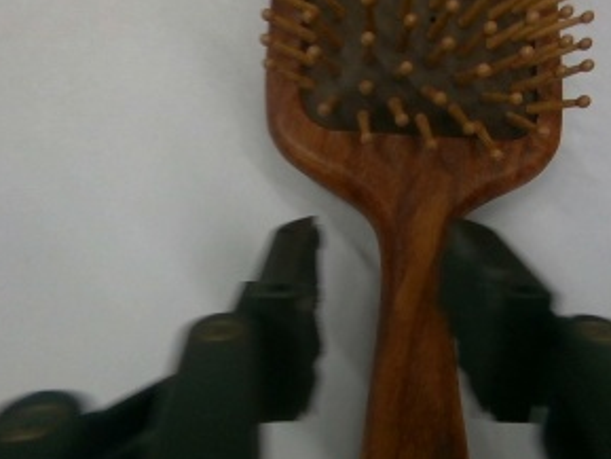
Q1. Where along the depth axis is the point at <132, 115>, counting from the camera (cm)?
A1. ~13 centimetres

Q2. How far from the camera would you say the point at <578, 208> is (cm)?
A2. ~13 centimetres

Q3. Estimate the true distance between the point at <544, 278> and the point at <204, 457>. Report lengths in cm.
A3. ~12 centimetres

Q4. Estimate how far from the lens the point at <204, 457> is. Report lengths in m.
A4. ~0.05 metres

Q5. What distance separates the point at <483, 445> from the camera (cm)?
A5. ~12 centimetres

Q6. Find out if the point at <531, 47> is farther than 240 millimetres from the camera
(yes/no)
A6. No

